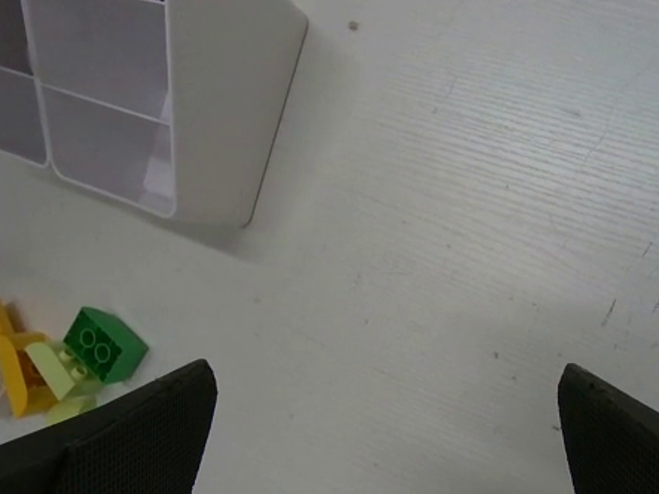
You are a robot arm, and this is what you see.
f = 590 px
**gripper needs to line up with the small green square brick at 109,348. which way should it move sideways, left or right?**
left

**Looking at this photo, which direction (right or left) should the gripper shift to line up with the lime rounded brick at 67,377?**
left

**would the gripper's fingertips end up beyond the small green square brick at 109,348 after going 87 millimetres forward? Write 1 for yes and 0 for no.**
0

